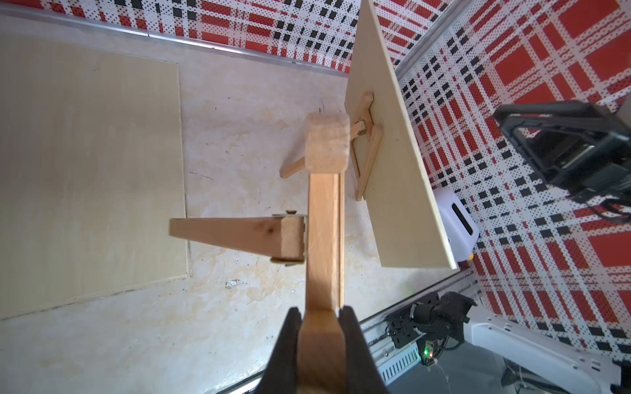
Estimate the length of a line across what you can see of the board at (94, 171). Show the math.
Actual size ≈ 45.7 cm
Edges: (94, 49), (94, 296)
Size in pixels = 296 - 49 = 247 px
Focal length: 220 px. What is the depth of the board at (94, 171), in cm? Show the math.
Depth = focal length · actual size / size in pixels = 220 · 45.7 / 247 = 40.7 cm
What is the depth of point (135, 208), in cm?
40.0
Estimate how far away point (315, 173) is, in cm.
7.6
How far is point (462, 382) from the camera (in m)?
0.583
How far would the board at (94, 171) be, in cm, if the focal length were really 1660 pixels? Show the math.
Depth = focal length · actual size / size in pixels = 1660 · 45.7 / 247 = 307.1 cm
